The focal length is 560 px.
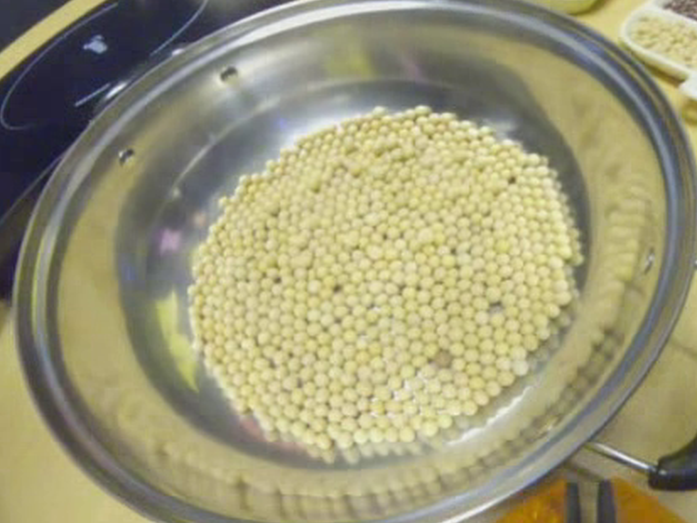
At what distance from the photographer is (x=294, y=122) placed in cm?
27.2

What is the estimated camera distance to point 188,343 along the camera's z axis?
0.767 ft

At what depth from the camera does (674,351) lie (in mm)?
193

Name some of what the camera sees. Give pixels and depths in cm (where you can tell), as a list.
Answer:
- plate (574, 2): 33.8 cm
- black induction cooktop (37, 98)
- steel pot (171, 166): 26.3 cm

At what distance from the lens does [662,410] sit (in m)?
0.181

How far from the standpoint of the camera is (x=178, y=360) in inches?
8.96

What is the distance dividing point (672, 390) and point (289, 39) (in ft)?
0.841

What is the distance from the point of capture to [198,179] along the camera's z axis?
268 mm

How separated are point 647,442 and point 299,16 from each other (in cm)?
27.0

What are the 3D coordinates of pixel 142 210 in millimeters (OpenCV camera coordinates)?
(-105, -28, 256)

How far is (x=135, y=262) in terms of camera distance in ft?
0.816

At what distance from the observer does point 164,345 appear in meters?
0.232

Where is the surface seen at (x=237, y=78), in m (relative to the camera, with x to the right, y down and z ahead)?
(-0.064, -0.101, 0.261)
